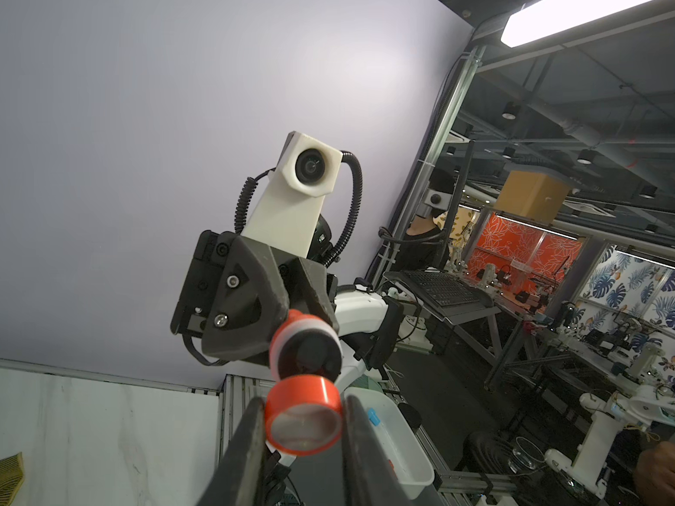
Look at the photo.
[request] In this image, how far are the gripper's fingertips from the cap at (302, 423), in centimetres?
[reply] About 1.0 cm.
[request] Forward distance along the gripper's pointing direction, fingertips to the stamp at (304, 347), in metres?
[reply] About 0.015 m.
